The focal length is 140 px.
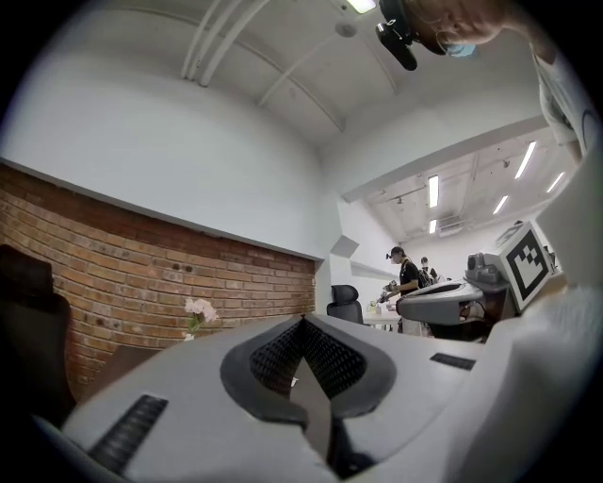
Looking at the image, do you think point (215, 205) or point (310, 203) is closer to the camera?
point (215, 205)

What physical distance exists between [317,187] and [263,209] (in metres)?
0.930

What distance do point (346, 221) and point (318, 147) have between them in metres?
1.419

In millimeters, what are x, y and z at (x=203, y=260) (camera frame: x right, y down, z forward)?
(-595, 113, 747)

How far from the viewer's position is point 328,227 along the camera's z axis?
1.427 m

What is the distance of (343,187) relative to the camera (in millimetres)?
1548

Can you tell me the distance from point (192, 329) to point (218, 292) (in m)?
0.298

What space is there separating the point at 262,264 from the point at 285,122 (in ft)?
6.234

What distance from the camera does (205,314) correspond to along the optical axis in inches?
19.74

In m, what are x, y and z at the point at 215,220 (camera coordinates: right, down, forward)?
(-0.504, -0.126, 0.733)

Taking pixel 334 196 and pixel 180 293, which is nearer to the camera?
pixel 180 293

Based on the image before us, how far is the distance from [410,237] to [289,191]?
588.3 centimetres

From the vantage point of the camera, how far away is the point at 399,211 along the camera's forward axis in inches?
139.68

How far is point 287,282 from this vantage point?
45.61 inches

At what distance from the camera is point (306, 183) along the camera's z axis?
1.533 m

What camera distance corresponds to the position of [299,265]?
1.302 meters

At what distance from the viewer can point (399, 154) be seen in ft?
3.656

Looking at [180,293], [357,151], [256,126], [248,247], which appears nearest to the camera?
[180,293]

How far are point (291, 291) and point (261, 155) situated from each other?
48.83 inches

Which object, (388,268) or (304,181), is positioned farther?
(388,268)

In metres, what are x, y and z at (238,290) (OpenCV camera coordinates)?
(-0.420, 0.315, 0.855)

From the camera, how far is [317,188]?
1691mm

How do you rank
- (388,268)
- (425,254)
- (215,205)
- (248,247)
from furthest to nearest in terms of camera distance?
(425,254) → (388,268) → (248,247) → (215,205)
